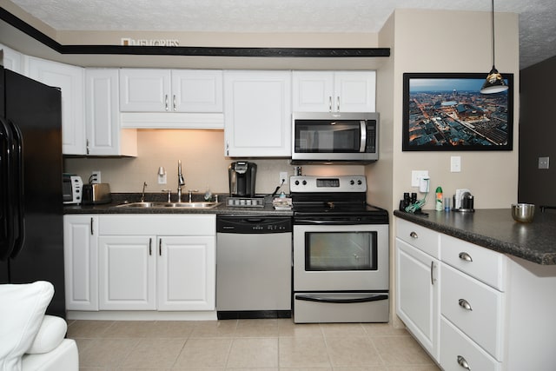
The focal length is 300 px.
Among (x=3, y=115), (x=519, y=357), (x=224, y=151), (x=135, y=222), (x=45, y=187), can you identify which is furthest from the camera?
(x=224, y=151)

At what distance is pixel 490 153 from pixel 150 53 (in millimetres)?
2714

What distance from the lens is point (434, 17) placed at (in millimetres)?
2248

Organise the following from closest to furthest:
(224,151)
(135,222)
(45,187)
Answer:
(45,187), (135,222), (224,151)

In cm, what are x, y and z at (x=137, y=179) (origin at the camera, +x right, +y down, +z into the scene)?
(-139, -6, 300)

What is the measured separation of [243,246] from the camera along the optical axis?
7.82 ft

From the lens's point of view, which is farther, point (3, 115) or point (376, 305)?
point (376, 305)

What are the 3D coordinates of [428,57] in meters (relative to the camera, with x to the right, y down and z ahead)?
(1.13, -0.96, 2.27)

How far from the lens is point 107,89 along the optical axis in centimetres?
261

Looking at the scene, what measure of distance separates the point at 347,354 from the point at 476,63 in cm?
229

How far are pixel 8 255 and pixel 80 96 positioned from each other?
63.3 inches

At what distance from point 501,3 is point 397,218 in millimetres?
1697

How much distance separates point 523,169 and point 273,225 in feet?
9.65

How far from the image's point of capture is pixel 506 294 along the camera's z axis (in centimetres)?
121

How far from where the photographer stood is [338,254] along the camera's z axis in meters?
2.37

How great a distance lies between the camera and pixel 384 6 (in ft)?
7.30

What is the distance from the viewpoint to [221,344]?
210cm

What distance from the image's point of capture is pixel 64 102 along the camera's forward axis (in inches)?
100.0

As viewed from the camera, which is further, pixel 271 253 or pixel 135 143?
pixel 135 143

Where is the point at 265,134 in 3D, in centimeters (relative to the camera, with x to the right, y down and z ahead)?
(-11, -45, 266)

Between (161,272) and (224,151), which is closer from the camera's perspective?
(161,272)

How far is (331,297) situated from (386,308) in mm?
441

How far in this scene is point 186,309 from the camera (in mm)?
2393
